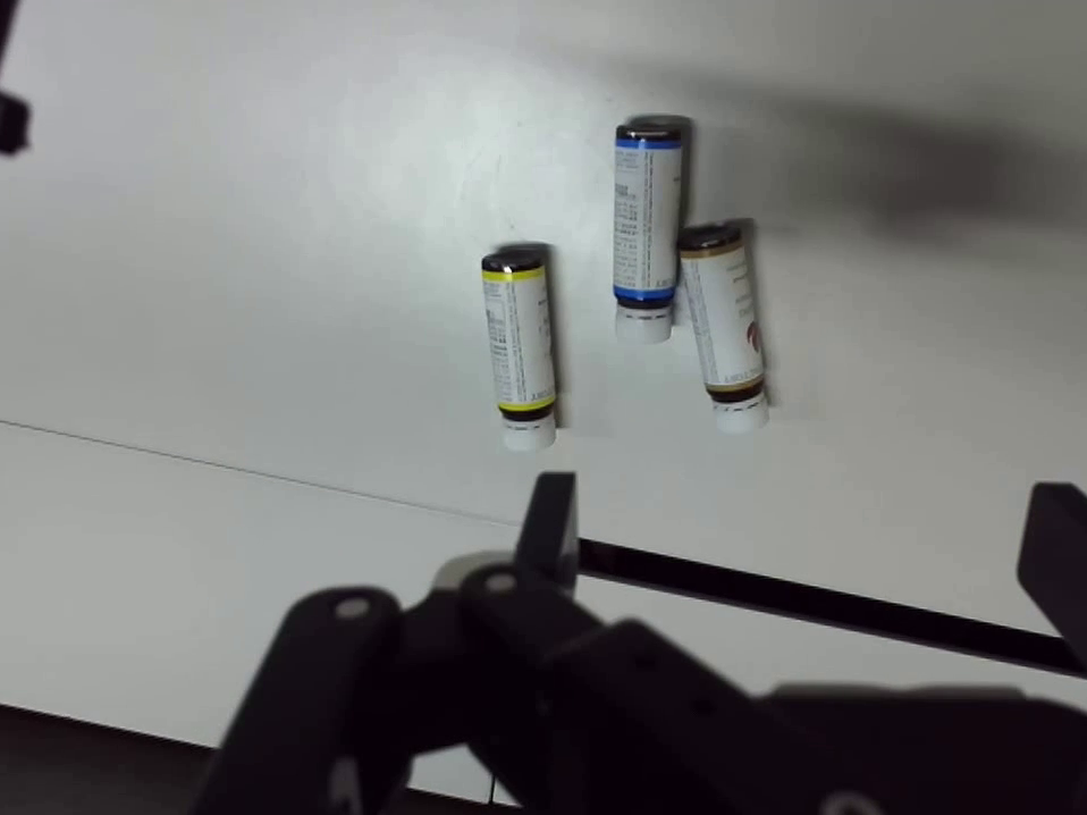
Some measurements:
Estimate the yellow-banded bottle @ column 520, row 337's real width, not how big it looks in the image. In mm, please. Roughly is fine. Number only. 23
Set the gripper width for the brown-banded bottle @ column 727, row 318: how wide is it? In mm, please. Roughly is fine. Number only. 25
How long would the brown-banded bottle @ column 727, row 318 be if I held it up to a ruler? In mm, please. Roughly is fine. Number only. 80
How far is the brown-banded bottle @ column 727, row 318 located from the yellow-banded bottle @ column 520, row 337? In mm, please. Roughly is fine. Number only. 79
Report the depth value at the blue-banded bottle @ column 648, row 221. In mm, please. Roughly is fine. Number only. 297
